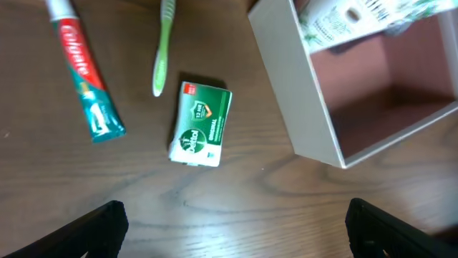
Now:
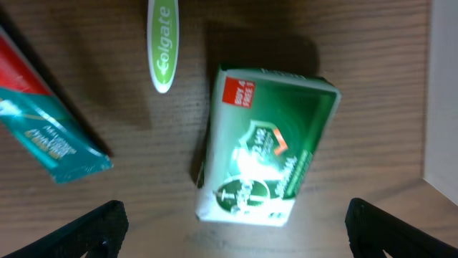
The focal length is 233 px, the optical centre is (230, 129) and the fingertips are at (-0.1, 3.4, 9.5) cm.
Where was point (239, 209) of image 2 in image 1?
[191, 150]
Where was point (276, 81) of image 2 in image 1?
[204, 86]
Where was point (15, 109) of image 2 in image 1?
[92, 96]
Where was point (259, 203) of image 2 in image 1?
[202, 146]
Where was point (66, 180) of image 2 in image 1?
[98, 141]
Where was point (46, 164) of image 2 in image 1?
[92, 130]
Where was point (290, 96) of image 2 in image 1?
[210, 91]
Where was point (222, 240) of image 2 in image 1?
[183, 200]
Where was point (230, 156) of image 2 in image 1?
[186, 118]
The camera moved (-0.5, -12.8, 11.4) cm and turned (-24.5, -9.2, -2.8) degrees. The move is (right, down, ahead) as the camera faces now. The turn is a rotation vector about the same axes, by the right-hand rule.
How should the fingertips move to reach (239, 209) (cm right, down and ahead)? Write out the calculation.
In image 1: (191, 150)
Lens distortion: small
Without the rotation = (191, 150) rotated by (24.5, 9.2, 2.8) degrees = (230, 46)
Parallax in y = 46 - 209 = -163 px
Pixels from centre = 46 - 129 = -83 px
Depth = (focal length × move down - pixels from centre × move ahead) / parallax = (233 × (-12.8) - (-83) × 11.4) / (-163) = (-2982.4 - (-946.2)) / (-163) = -2036.2 / (-163) = 12.5 cm
Right of the camera = (x - centre x) × depth / focal length = (239 - 230) × 12.5 / 233 = 0.5 cm
Down from the camera = (y - centre y) × depth / focal length = (209 - 129) × 12.5 / 233 = 4.3 cm
Offset = (right, down, depth) - fingertips = (0.5, 4.3, 12.5) - (-0.1, 3.4, 9.5) = (0.6, 0.9, 3.0) cm
Between the fingers? no
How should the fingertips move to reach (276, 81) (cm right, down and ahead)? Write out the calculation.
In image 1: (204, 86)
Lens distortion: small
Without the rotation = (204, 86) rotated by (24.5, 9.2, 2.8) degrees = (246, -34)
Parallax in y = -34 - 81 = -115 px
Pixels from centre = -34 - 129 = -163 px
Depth = (focal length × move down - pixels from centre × move ahead) / parallax = (233 × (-12.8) - (-163) × 11.4) / (-115) = (-2982.4 - (-1858.2)) / (-115) = -1124.2 / (-115) = 9.8 cm
Right of the camera = (x - centre x) × depth / focal length = (276 - 230) × 9.8 / 233 = 1.9 cm
Down from the camera = (y - centre y) × depth / focal length = (81 - 129) × 9.8 / 233 = -2.0 cm
Offset = (right, down, depth) - fingertips = (1.9, -2.0, 9.8) - (-0.1, 3.4, 9.5) = (2.0, -5.4, 0.3) cm
Between the fingers? no
